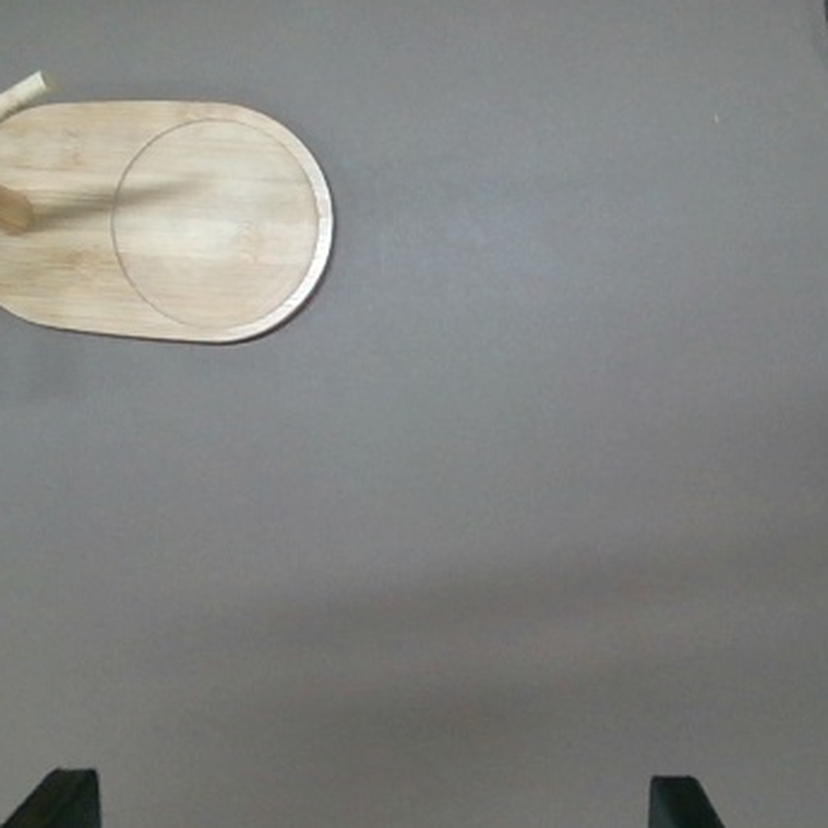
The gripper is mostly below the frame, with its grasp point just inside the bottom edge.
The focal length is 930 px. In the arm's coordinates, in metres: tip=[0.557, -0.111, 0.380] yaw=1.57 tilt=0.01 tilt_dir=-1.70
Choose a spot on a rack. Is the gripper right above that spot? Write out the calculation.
Rack: pixel (178, 217)
Going straight down, the gripper lands at: (428, 489)
Error right in the picture: about -0.142 m
Error up in the picture: about 0.160 m
Picture right, in the arm's axes = (cos(yaw), sin(yaw)) = (cos(1.57), sin(1.57)) = (0.001, 1.000)
Picture up, in the arm's axes = (-sin(yaw), cos(yaw)) = (-1.000, 0.001)
Move = error right * picture right + error up * picture up = -0.142 * (0.001, 1.000) + 0.160 * (-1.000, 0.001) = (-0.160, -0.142) m
Goal = tip + move = (0.557, -0.111) + (-0.160, -0.142) = (0.397, -0.253) m
Length of the move = sqrt((-0.160)^2 + (-0.142)^2) = 0.214 m
Lined up (within 0.02 m)? 0.214 >= 0.02, so no
